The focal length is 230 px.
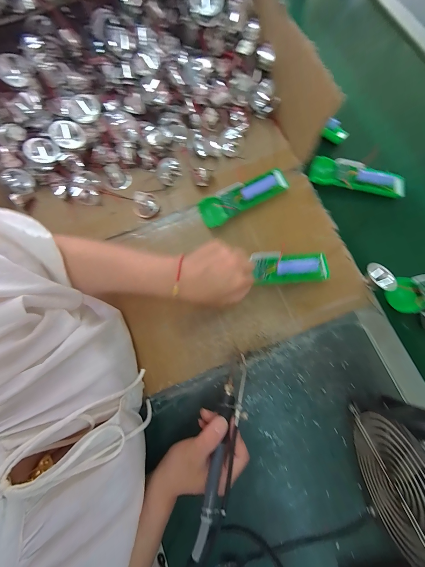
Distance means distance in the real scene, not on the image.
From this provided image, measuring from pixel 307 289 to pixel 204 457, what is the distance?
0.27 m

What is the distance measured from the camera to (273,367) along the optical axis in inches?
13.81

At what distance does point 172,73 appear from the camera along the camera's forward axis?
38.3 cm

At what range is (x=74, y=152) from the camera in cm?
36.9

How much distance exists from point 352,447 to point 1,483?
0.38 metres

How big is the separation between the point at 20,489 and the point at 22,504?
0.041ft

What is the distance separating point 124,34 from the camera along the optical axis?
35.4 cm

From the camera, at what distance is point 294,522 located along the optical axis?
0.965 feet

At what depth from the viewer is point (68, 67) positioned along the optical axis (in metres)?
0.36

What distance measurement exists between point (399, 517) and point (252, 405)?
0.589ft

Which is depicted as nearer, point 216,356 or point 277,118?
point 216,356

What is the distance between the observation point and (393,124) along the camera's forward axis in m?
0.61

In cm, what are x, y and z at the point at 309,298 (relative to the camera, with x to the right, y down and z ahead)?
(15.7, 2.3, 36.6)

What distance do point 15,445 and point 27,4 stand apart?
1.605 ft

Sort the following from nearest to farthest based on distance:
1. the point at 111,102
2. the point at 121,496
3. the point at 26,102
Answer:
the point at 121,496 → the point at 26,102 → the point at 111,102

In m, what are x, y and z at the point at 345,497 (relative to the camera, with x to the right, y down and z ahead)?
(0.177, 0.284, 0.301)

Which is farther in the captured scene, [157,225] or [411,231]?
[411,231]

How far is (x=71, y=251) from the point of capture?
0.896ft

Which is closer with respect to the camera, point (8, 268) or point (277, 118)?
point (8, 268)

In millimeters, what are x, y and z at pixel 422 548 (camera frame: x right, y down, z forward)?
(192, 243, 208)

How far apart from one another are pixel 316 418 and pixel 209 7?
640 millimetres

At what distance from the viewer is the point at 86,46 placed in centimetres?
36.8

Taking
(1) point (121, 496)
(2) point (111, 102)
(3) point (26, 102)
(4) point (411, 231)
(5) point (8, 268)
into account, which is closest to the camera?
(5) point (8, 268)
